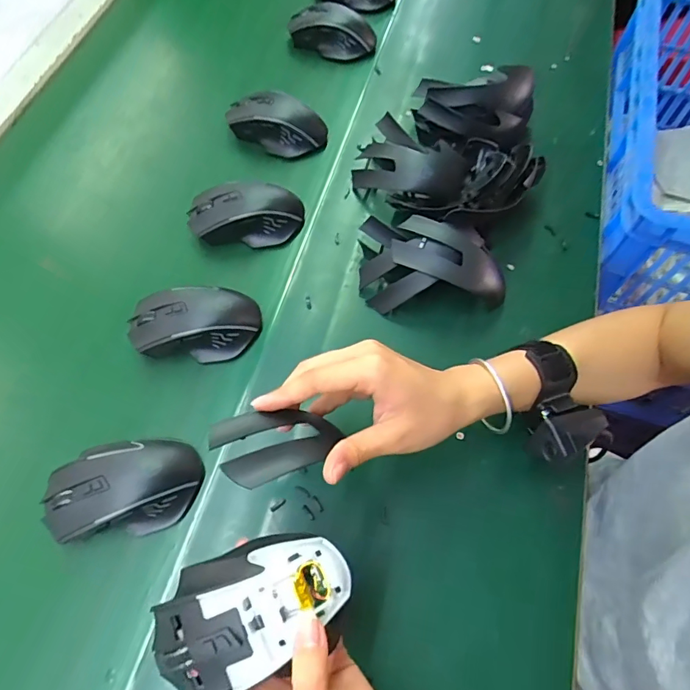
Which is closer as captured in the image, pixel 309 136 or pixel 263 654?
pixel 263 654

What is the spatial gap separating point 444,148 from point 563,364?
0.844 ft

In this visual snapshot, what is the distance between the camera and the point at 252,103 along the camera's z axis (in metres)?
0.545

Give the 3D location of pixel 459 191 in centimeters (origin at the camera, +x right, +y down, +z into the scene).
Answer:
(11.8, -15.8, 48.6)

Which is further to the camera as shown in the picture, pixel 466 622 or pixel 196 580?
pixel 466 622

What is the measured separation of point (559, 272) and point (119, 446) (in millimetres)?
440

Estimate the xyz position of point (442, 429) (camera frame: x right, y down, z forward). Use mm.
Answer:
(65, 57, 315)

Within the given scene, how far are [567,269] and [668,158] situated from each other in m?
0.464

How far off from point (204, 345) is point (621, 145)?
52.4cm

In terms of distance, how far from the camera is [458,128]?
0.520 m

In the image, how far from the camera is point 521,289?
469 mm

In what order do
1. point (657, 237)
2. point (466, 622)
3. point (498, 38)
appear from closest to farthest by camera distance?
point (466, 622) → point (657, 237) → point (498, 38)

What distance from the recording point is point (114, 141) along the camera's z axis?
57.2 cm

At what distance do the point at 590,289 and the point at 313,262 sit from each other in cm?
27.5

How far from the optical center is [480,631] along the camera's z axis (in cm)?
35.2

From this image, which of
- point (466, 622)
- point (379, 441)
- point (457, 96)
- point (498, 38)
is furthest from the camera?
point (498, 38)

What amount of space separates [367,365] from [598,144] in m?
0.476

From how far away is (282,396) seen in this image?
30.0 cm

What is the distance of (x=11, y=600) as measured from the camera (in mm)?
722

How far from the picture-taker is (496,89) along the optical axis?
1.656ft

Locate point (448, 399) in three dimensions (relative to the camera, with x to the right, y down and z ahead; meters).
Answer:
(0.070, 0.037, 0.316)

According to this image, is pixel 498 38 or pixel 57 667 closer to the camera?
pixel 57 667

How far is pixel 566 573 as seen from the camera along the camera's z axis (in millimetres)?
368
